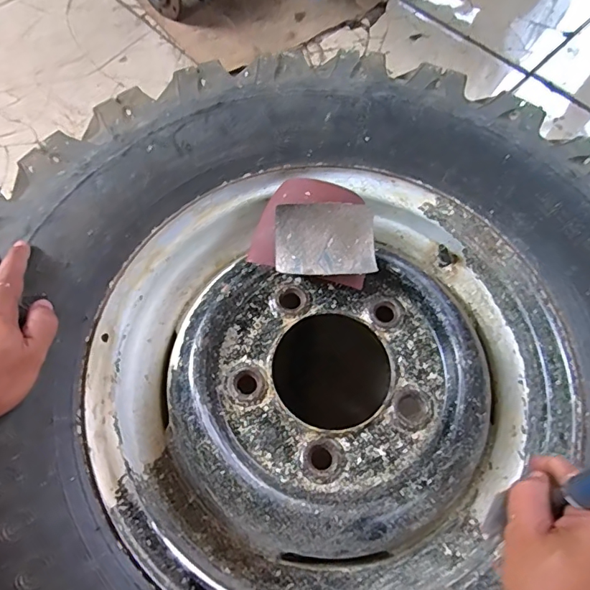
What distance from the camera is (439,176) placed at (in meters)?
0.506

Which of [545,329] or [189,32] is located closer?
[545,329]

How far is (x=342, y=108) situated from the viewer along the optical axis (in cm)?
51.2

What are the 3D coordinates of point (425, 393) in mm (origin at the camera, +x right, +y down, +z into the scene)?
(125, 94, 444)

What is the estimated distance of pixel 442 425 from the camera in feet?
1.409

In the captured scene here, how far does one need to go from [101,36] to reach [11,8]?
0.635 feet

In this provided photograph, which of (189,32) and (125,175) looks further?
(189,32)

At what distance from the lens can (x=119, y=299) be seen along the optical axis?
451 millimetres

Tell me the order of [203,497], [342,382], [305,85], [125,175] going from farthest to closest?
[342,382]
[305,85]
[125,175]
[203,497]

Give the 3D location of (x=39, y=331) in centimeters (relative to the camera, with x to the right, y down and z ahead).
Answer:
(-21.0, 3.0, 38.2)

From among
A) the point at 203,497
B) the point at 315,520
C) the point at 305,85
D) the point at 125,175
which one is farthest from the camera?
the point at 305,85

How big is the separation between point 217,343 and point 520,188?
0.349 m

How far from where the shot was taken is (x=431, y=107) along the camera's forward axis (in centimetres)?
51.3

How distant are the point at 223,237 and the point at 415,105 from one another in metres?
0.258

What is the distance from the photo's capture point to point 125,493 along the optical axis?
386 millimetres

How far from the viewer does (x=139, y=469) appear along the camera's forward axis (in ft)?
1.372

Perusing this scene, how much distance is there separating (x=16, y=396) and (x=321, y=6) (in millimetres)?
881

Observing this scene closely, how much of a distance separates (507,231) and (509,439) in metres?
0.208

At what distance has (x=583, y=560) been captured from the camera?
26.0 cm

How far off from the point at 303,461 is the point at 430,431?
0.120 metres

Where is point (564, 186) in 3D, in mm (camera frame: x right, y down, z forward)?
(276, -111, 477)

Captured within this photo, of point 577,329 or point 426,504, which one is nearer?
point 426,504

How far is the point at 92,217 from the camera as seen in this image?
452 mm
